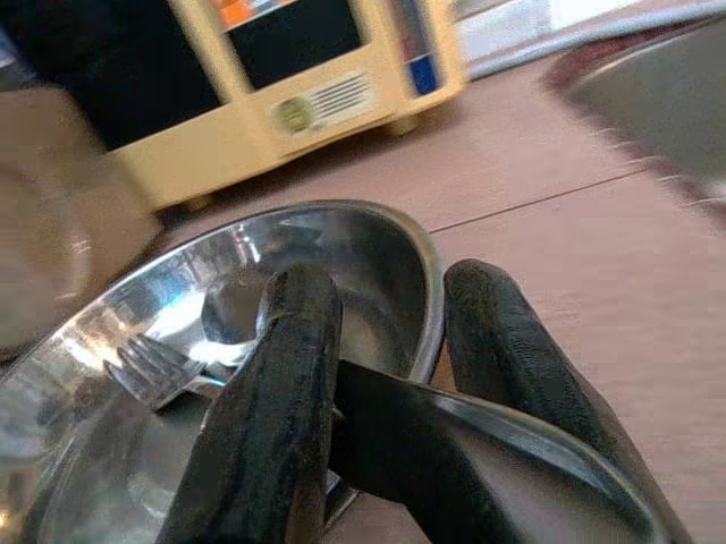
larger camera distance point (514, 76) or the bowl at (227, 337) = point (514, 76)
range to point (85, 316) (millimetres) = 189
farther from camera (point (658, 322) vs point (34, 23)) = point (34, 23)
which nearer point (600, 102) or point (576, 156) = point (576, 156)
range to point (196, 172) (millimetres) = 277
